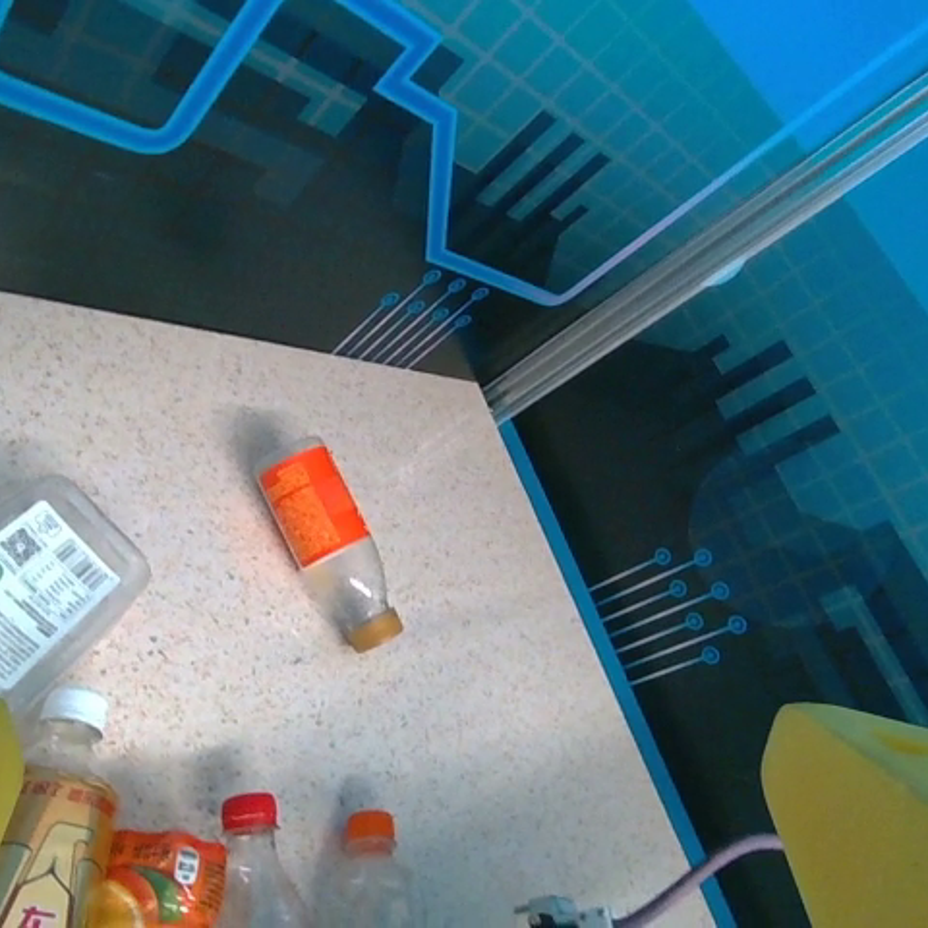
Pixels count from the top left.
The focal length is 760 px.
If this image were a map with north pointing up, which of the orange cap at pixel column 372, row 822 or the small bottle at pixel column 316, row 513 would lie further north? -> the small bottle
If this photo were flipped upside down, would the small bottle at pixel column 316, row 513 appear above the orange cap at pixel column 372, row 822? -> no
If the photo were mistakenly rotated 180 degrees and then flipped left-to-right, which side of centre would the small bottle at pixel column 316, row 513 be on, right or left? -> left
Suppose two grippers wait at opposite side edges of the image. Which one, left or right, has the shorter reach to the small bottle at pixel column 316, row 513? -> left
